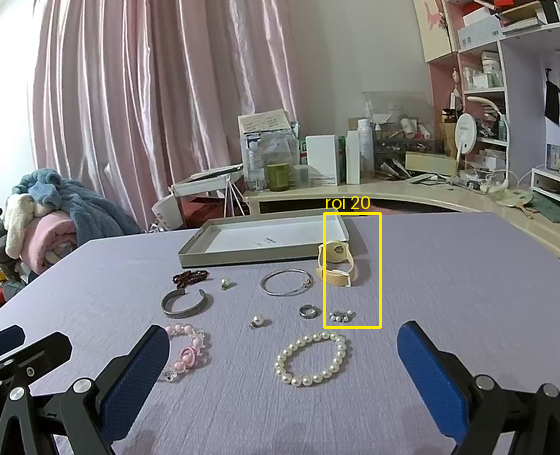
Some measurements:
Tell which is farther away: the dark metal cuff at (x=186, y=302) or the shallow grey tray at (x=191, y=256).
The shallow grey tray
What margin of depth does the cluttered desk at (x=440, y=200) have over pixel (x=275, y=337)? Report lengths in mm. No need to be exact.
About 450mm
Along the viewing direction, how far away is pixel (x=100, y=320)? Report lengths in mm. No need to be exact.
About 329mm
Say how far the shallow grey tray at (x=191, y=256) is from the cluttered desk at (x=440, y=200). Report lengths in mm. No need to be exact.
About 706mm
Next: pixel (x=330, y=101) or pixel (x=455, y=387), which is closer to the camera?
Pixel (x=455, y=387)
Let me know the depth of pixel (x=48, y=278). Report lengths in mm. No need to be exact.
About 496mm
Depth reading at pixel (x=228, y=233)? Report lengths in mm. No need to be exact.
About 604mm
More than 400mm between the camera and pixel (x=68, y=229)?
Yep
